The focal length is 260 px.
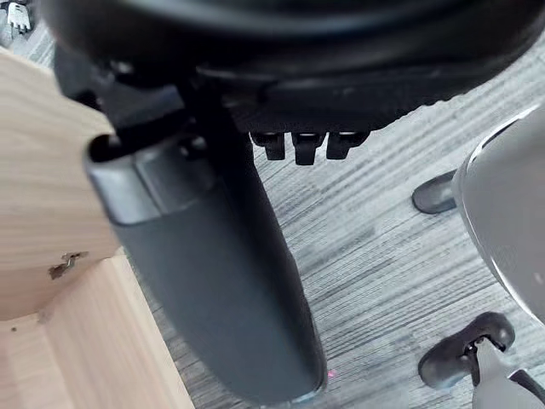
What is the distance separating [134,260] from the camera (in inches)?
2.03

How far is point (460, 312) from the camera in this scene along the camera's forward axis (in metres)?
0.48

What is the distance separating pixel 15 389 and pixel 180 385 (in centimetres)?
38.6

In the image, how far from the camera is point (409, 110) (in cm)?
6.3

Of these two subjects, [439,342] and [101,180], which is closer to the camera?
[101,180]

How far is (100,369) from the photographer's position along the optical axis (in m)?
0.60

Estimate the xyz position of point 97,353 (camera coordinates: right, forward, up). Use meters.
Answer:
(-0.432, 0.609, -0.354)

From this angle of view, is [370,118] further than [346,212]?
No

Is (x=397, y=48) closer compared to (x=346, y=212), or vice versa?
(x=397, y=48)

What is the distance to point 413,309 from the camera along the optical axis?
50.8cm

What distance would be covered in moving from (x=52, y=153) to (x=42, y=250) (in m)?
0.23

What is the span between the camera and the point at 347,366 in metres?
0.54

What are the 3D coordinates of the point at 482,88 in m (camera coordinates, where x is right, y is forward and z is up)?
(0.383, 0.479, 0.219)

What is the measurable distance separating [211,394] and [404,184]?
0.66 meters

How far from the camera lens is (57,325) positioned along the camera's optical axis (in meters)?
0.65

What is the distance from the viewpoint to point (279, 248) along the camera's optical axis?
63 millimetres

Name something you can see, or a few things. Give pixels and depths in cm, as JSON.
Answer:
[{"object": "light wooden cabinet panel", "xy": [43, 195], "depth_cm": 39.4}]

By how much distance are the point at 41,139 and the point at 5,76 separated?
0.09m
